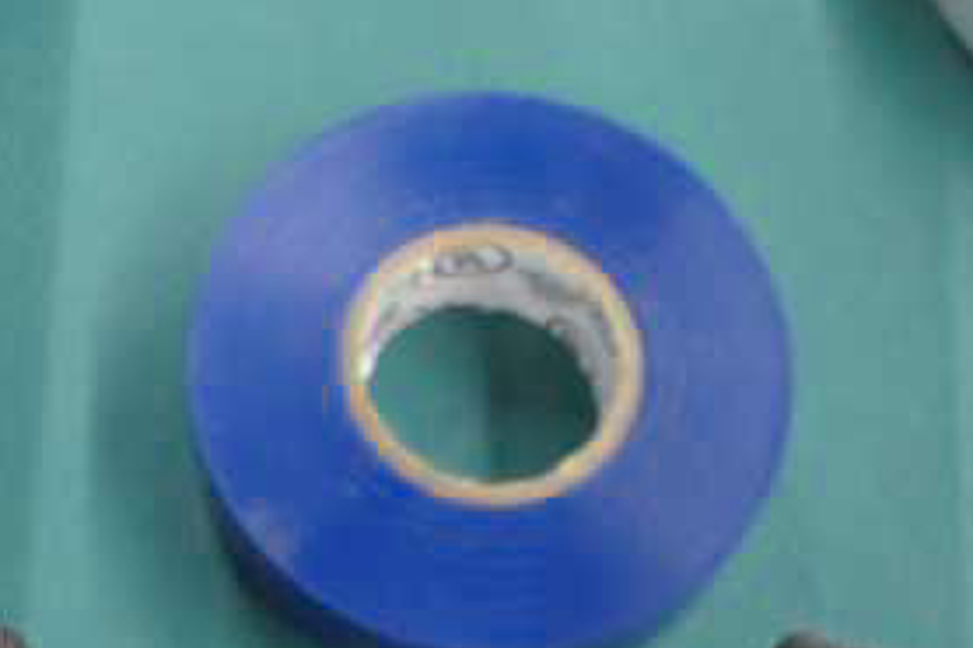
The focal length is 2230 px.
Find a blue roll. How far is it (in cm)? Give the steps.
Pixel: (505, 204)
Edges: (190, 390), (789, 390)
Size in pixels = 789 − 190 = 599 px
Real size ≈ 7.3 cm
Depth = focal length × real size / size in pixels = 2230 × 7.3 / 599 = 27.2 cm
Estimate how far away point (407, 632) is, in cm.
26.0
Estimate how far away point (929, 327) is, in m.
0.294
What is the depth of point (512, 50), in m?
0.303
